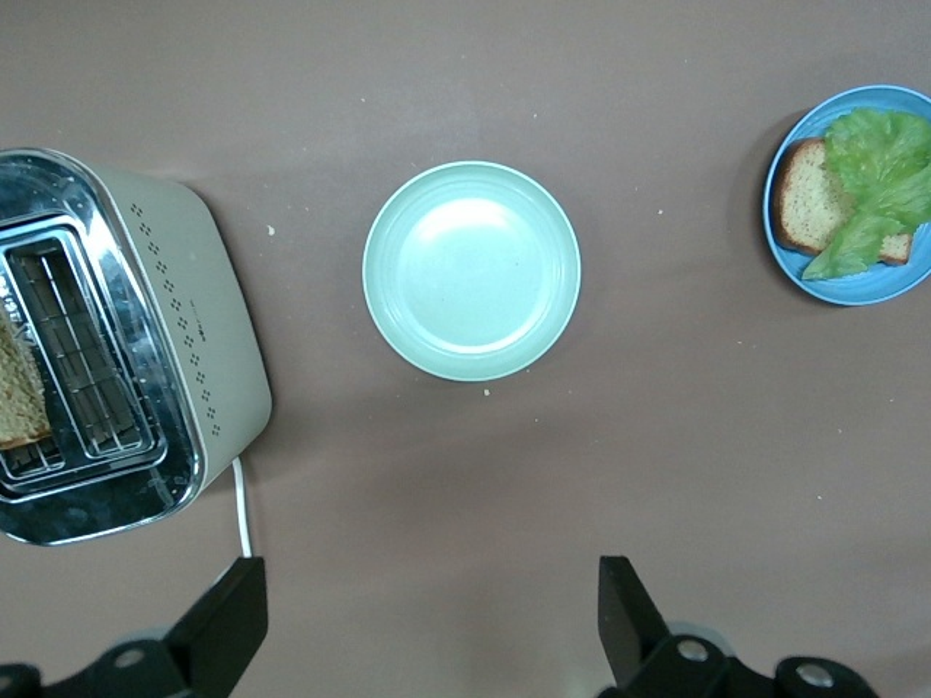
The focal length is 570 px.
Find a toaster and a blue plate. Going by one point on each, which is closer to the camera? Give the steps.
Toaster: pixel (121, 297), depth ≈ 34.7 cm
Blue plate: pixel (470, 262), depth ≈ 52.9 cm
Compare the depths: 34.7 < 52.9
Closer: toaster
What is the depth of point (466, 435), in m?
0.565
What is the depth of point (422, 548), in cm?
58.5
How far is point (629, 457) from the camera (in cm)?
57.8
